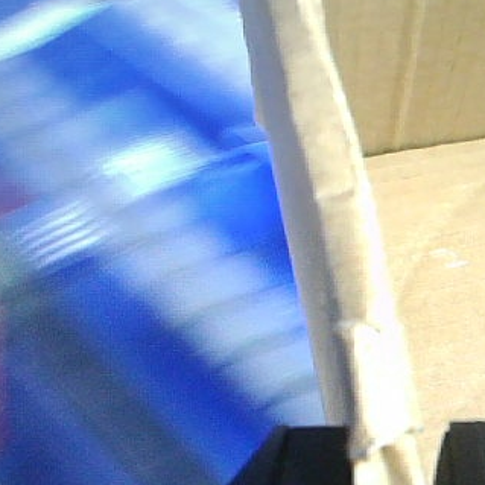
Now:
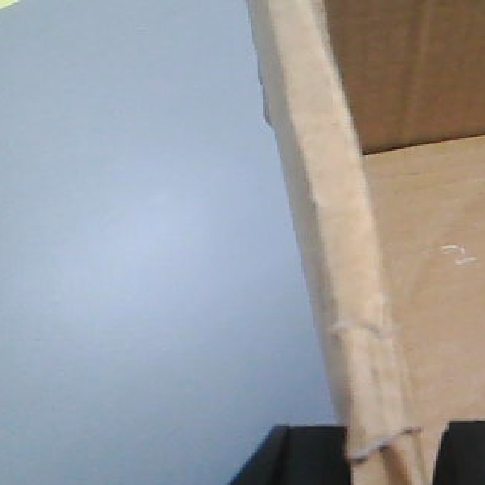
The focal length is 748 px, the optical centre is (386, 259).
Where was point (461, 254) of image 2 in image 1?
[453, 258]
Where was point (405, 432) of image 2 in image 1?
moved
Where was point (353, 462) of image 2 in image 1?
moved
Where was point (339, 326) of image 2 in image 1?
moved
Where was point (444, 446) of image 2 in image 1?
on the gripper
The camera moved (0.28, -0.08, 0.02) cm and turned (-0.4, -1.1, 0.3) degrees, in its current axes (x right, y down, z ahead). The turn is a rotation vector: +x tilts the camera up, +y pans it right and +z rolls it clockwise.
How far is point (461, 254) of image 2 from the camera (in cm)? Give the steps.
Match in image 1: (453, 258)
Lens distortion: small
Without the rotation = (453, 258) rotated by (0.4, 1.1, -0.3) degrees = (467, 252)
Disparity in x = 467 - 461 = 6 px, too small to triangulate
Estimated depth ≈ 31.9 cm
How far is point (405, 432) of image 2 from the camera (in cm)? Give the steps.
Match in image 1: it moved, so can't triangulate
Estimated depth ≈ 8.5 cm
